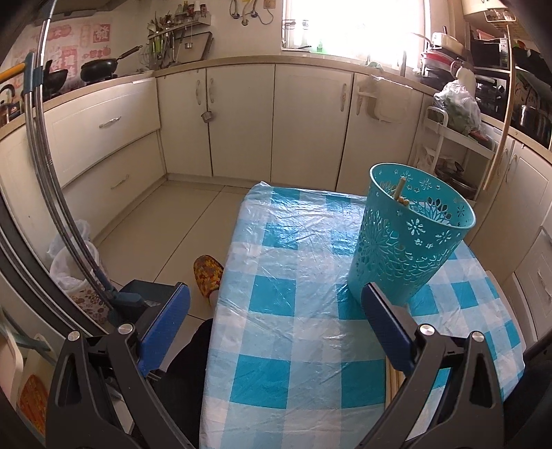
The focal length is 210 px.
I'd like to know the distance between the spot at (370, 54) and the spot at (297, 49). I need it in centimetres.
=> About 51.4 cm
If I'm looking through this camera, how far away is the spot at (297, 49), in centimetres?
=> About 111.9 cm
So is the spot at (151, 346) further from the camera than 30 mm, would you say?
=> Yes
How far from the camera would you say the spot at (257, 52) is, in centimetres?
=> About 115.0 cm
